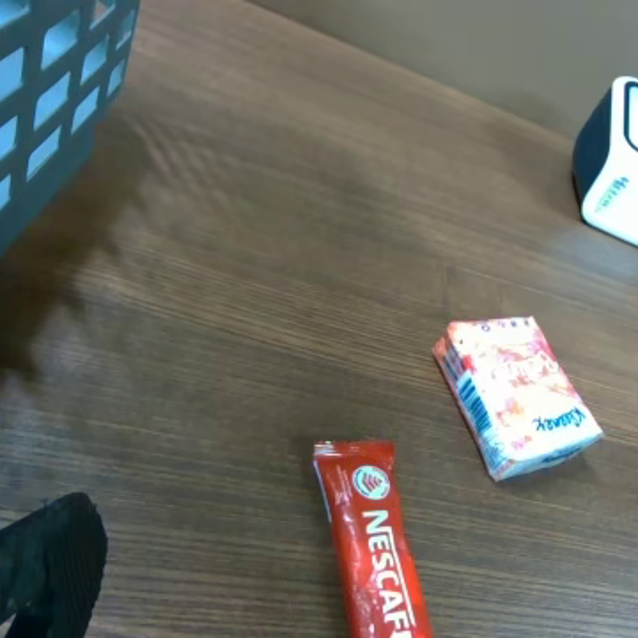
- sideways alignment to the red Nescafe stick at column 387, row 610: left: 0.4 cm
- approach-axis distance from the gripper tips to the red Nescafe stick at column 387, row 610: 5.6 cm
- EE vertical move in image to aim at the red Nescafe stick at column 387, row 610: down
